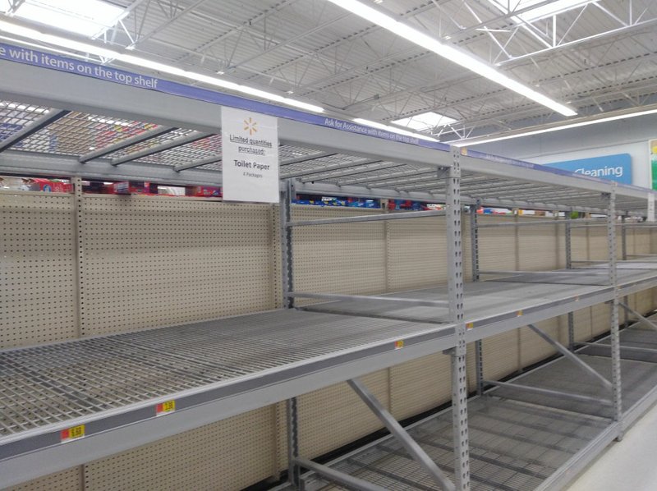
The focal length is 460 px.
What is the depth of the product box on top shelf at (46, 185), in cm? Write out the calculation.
Edges: (22, 183), (72, 186)
Real size ≈ 26.6 cm
Size in pixels = sqrt((72 - 22)^2 + (186 - 183)^2) = 50 px
Depth = focal length * real size / size in pixels = 460 * 26.6 / 50 = 244.7 cm
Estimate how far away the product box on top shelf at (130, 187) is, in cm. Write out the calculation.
Edges: (108, 187), (158, 188)
Real size ≈ 22.8 cm
Size in pixels = sqrt((158 - 108)^2 + (188 - 187)^2) = 50 px
Depth = focal length * real size / size in pixels = 460 * 22.8 / 50 = 209.8 cm
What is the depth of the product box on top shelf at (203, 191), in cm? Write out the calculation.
Edges: (185, 191), (221, 191)
Real size ≈ 20.9 cm
Size in pixels = 221 - 185 = 36 px
Depth = focal length * real size / size in pixels = 460 * 20.9 / 36 = 267.1 cm
